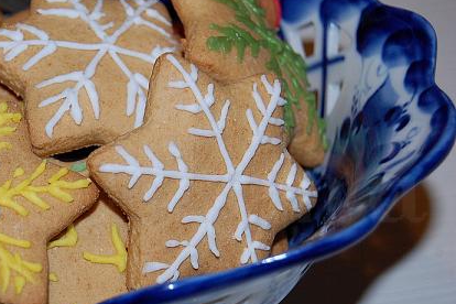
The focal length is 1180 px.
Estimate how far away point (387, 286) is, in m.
0.471
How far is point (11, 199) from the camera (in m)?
0.377
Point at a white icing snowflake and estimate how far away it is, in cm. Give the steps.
Position in the image: (225, 178)
Opposite edges: (174, 280), (262, 77)
Apparent span = sqrt((262 - 174)^2 + (280 - 77)^2) = 221 px
Physical span: about 7.3 cm
Depth = focal length * physical span / apparent span = 1180 * 7.3 / 221 = 39.0 cm
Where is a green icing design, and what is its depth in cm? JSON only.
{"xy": [260, 41], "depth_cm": 42.3}
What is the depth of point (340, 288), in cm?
46.6
